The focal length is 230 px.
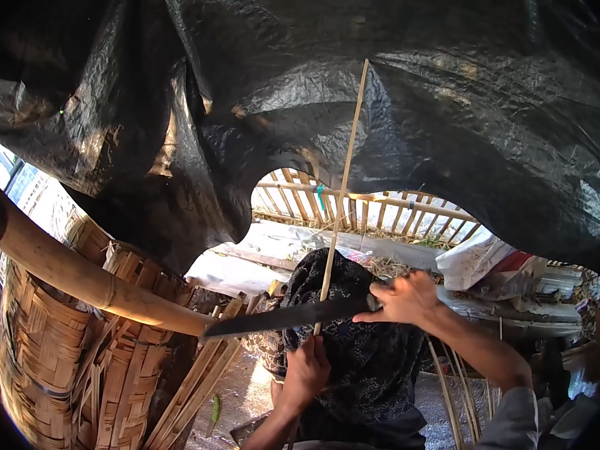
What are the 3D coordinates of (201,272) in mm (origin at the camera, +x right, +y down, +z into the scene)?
(-656, 320, 1417)

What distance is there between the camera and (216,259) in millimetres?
1551

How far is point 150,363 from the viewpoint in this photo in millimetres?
500

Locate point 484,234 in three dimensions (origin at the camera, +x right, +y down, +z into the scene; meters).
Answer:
(0.871, 0.054, 0.834)

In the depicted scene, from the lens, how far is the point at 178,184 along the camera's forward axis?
3.211ft

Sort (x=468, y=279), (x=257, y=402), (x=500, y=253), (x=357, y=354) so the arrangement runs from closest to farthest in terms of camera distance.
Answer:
(x=357, y=354) < (x=257, y=402) < (x=500, y=253) < (x=468, y=279)

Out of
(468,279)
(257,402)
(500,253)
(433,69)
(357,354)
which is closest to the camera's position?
(357,354)

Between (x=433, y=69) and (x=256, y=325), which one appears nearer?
(x=256, y=325)

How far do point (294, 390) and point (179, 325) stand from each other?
412mm

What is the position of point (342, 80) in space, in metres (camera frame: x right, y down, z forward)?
(0.130, -0.440, 0.595)

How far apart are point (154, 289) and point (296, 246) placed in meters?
1.00

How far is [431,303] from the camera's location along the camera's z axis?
0.30 metres

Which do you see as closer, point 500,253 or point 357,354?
point 357,354

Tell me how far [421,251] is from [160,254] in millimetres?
1561

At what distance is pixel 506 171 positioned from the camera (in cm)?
46.6

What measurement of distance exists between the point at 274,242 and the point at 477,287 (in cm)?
129.1

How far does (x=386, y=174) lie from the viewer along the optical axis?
0.80 m

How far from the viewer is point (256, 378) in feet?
1.88

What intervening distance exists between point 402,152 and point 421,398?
80.1 centimetres

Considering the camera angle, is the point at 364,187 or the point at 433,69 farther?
the point at 364,187

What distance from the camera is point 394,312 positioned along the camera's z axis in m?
0.31

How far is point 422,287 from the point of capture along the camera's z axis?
313 mm

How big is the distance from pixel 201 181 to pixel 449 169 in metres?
0.96
